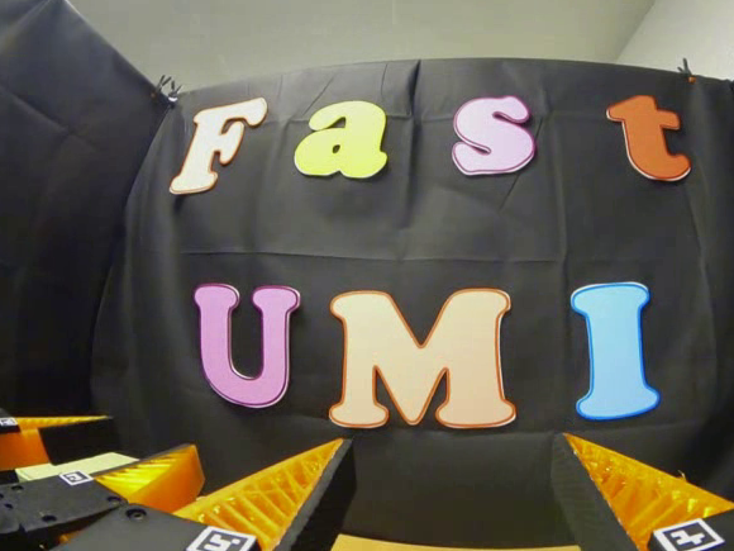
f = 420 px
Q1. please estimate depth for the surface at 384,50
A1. 243.1cm

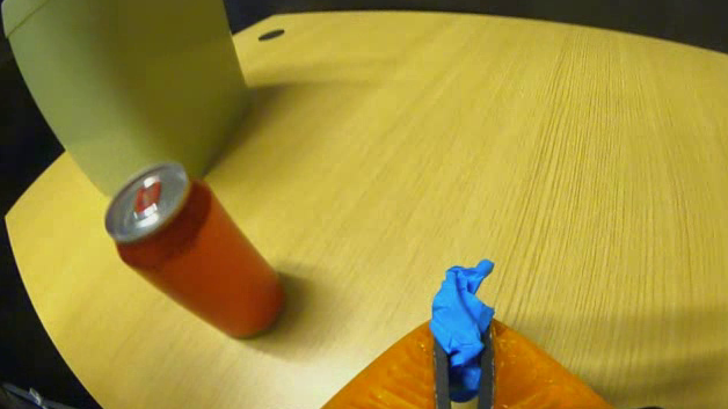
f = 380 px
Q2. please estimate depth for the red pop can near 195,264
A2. 16.1cm

